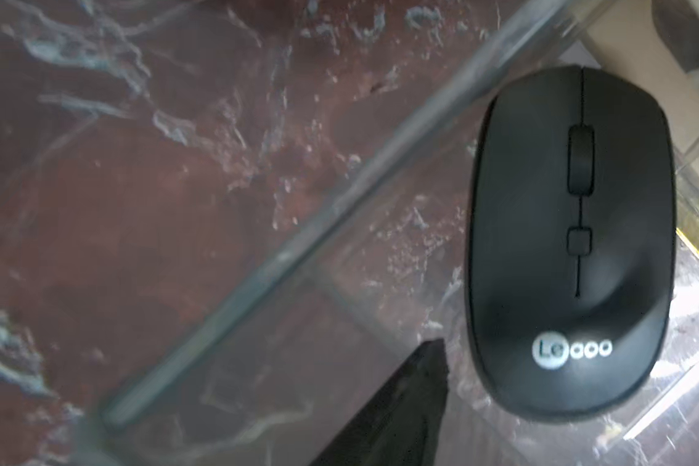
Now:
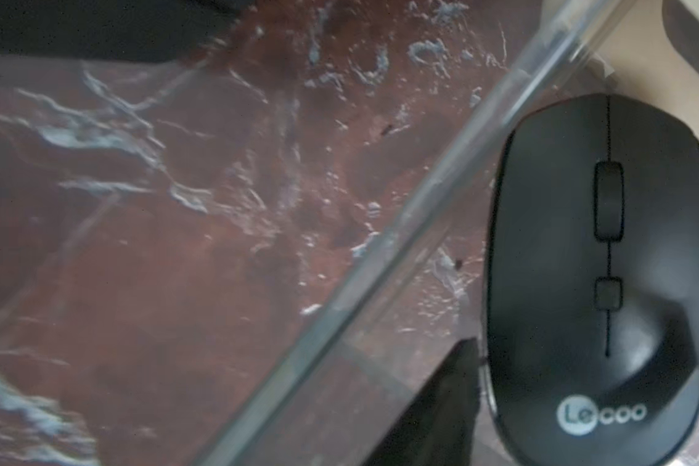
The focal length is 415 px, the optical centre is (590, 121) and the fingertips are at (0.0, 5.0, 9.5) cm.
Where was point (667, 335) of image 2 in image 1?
[632, 280]
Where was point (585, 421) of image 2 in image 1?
[557, 356]
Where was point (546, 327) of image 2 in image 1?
[522, 270]
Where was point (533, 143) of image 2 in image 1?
[513, 107]
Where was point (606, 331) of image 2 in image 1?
[577, 274]
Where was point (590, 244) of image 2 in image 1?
[563, 197]
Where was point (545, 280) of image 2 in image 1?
[522, 226]
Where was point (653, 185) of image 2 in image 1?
[621, 151]
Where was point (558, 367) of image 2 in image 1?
[533, 306]
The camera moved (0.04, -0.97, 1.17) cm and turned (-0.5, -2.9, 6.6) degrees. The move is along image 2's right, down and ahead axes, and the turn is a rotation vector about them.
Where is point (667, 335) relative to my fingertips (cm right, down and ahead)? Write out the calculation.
In image 1: (632, 280)
Lens distortion: small
Without the rotation = (632, 280) rotated by (0.5, 2.9, -6.6) degrees = (671, 270)
Parallax in y = 270 - 335 = -65 px
Pixels from centre = 270 - 121 = 149 px
Depth = (focal length · move down - pixels from centre · move ahead) / parallax = (415 · (-0.97) - 149 · 1.17) / (-65) = (-402.55 - 174.33) / (-65) = -576.88 / (-65) = 8.9 cm
Right of the camera ≈ 1.7 cm
Down from the camera ≈ 4.3 cm
Offset = (right, down, depth) - fingertips = (1.7, 4.3, 8.9) - (0.0, 5.0, 9.5) = (1.7, -0.7, -0.6) cm
If I closed now, would that point be between the fingertips? yes
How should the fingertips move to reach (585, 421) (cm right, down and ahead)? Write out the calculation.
In image 1: (557, 356)
Lens distortion: small
Without the rotation = (557, 356) rotated by (0.5, 2.9, -6.6) degrees = (605, 352)
Parallax in y = 352 - 421 = -69 px
Pixels from centre = 352 - 121 = 231 px
Depth = (focal length · move down - pixels from centre · move ahead) / parallax = (415 · (-0.97) - 231 · 1.17) / (-69) = (-402.55 - 270.27) / (-69) = -672.82 / (-69) = 9.8 cm
Right of the camera ≈ -0.1 cm
Down from the camera ≈ 6.6 cm
Offset = (right, down, depth) - fingertips = (-0.1, 6.6, 9.8) - (0.0, 5.0, 9.5) = (-0.1, 1.6, 0.3) cm
If I closed now, would that point be between the fingertips? maybe
